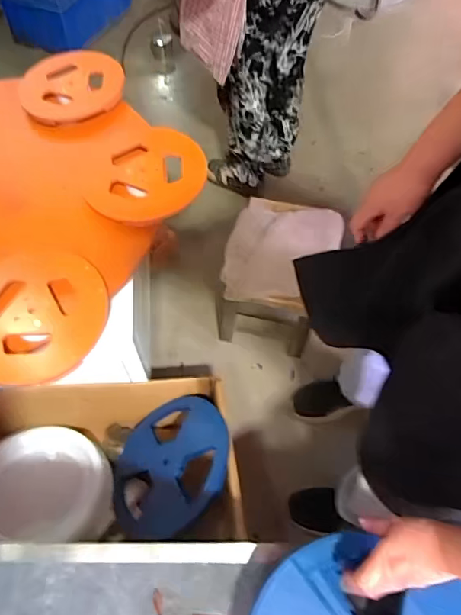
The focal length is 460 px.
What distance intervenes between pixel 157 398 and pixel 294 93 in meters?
0.97

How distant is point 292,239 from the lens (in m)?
1.14

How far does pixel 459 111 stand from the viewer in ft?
1.57

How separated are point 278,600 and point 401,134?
1505 millimetres

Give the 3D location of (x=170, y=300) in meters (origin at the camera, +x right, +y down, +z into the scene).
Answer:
(-0.182, -0.023, 1.312)

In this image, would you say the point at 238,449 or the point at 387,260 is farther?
the point at 238,449

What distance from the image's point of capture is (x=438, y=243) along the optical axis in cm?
62.4

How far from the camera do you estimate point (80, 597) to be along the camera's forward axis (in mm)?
647

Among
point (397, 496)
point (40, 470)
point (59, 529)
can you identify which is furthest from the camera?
point (40, 470)

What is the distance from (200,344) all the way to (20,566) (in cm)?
73.9

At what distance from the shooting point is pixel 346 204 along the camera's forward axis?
61.76 inches

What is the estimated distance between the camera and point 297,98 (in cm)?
138.7

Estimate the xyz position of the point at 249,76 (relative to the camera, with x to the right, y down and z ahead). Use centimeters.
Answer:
(4.4, -64.0, 126.5)

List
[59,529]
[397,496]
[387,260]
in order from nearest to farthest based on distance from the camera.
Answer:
[387,260], [397,496], [59,529]

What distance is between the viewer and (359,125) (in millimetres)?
1674

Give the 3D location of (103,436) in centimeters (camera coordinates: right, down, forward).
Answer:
(-32.5, 32.1, 112.3)

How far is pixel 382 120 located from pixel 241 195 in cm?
57.1

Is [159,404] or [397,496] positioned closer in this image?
[397,496]

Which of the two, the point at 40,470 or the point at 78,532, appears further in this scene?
the point at 40,470

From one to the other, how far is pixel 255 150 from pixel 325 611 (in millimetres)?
1222

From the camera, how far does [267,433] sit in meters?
1.18

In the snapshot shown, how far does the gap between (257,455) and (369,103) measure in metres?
1.46

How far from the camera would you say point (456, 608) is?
2.059 ft
